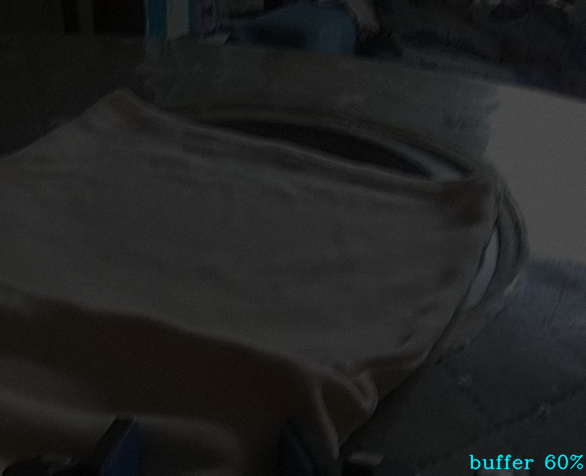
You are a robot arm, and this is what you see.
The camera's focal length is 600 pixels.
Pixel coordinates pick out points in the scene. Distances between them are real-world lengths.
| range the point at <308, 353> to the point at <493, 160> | 0.246 m |
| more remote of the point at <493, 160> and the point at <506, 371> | the point at <493, 160> |
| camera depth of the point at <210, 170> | 0.358 m |
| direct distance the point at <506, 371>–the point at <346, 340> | 0.064 m |
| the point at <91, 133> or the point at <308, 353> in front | the point at <308, 353> |
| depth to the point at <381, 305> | 0.251 m |
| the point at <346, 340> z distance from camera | 0.228 m |
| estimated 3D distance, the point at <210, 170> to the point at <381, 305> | 0.153 m |
